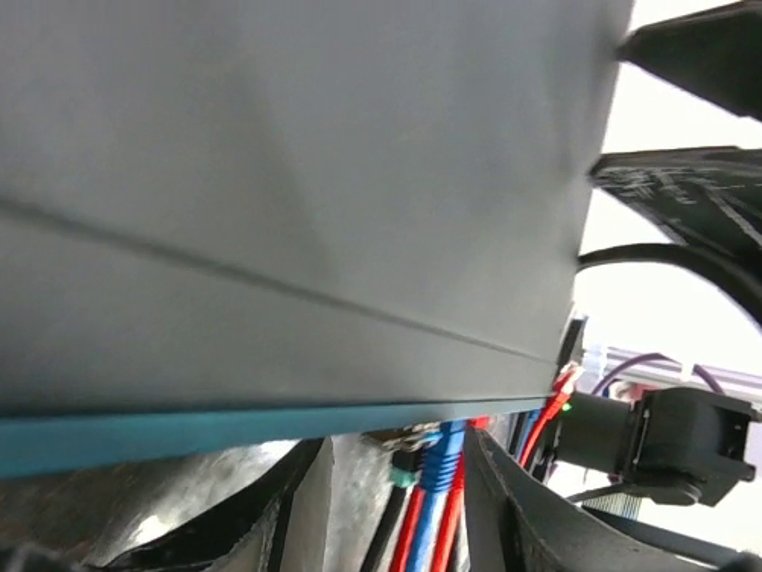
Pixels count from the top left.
**Question:** how much distance between gripper fingers and the small blue plug at (432, 460)
Tell me briefly.
**Answer:** The separation between the fingertips and the small blue plug at (432, 460) measures 48 mm.

